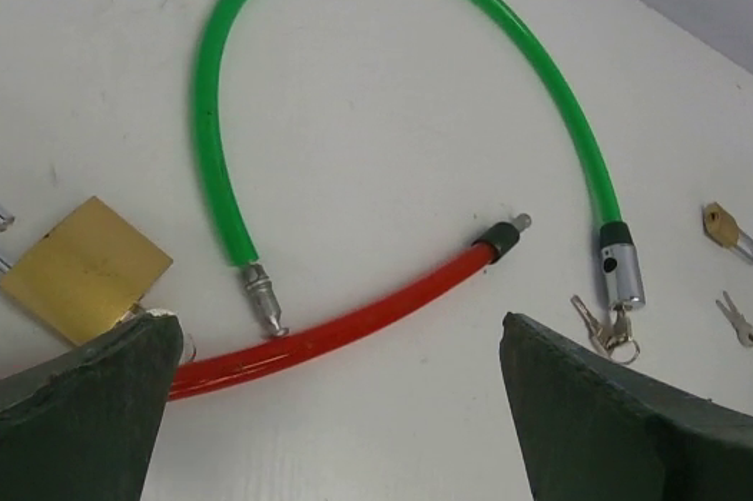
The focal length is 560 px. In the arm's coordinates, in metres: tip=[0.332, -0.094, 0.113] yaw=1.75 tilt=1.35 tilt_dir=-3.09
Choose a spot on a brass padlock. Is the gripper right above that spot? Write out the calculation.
Brass padlock: at (83, 268)
Going straight down, the gripper lands at: (226, 386)
Gap right in the picture ≈ -0.060 m
Gap up in the picture ≈ 0.033 m
Picture right, in the arm's axes = (cos(yaw), sin(yaw)) = (cos(1.75), sin(1.75)) = (-0.178, 0.984)
Picture up, in the arm's axes = (-sin(yaw), cos(yaw)) = (-0.984, -0.178)
Move = gap right * picture right + gap up * picture up = -0.060 * (-0.178, 0.984) + 0.033 * (-0.984, -0.178) = (-0.022, -0.065) m
Goal = tip + move = (0.332, -0.094) + (-0.022, -0.065) = (0.310, -0.159) m
Length of the move = sqrt((-0.022)^2 + (-0.065)^2) = 0.069 m
Lined up (within 0.02 m)? 0.069 >= 0.02, so no
